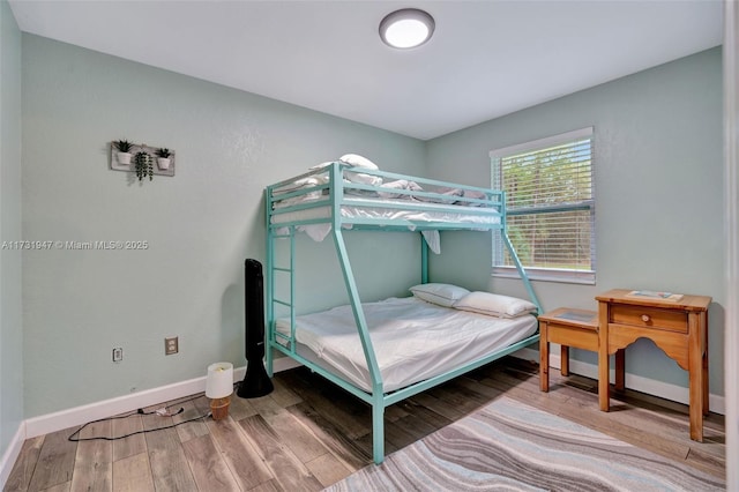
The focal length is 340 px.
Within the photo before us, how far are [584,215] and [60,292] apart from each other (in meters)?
3.70

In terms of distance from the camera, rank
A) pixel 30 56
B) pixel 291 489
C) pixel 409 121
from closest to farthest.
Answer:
1. pixel 291 489
2. pixel 30 56
3. pixel 409 121

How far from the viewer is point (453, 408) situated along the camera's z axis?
2260 millimetres

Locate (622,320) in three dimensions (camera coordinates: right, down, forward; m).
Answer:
(1.58, 0.47, 2.12)

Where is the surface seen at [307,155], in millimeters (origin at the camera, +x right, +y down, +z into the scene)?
(-552, -811, 3041)

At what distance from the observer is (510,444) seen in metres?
1.85

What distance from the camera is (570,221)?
284 centimetres

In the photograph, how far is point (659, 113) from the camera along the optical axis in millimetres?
2369

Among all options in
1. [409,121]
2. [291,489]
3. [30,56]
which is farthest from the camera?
[409,121]

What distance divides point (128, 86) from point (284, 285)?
1767 millimetres

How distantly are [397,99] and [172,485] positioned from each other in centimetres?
292

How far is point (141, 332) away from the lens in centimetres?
226

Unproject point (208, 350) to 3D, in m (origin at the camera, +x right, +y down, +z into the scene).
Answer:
(-1.20, 0.78, 2.53)

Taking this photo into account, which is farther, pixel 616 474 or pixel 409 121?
pixel 409 121

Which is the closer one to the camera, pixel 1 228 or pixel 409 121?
pixel 1 228

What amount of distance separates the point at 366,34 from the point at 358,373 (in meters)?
1.93

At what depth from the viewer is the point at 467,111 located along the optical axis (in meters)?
3.13

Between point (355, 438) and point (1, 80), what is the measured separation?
8.38 feet

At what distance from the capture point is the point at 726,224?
1.60 ft

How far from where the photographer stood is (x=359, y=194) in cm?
214

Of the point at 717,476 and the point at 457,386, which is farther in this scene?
the point at 457,386

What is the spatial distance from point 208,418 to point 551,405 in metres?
2.22

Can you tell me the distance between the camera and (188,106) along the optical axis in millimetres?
2451
